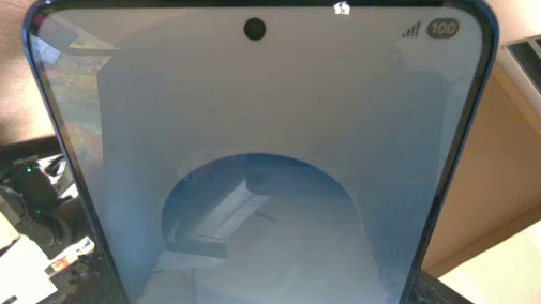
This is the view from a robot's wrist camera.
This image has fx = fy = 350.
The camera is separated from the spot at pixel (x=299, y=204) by 2.8in.
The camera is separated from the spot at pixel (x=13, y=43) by 12.6in.
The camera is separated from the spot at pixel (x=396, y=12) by 2.1in.
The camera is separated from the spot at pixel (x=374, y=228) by 2.9in.
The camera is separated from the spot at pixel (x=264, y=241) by 3.0in.
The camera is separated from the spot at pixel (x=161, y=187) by 2.7in.
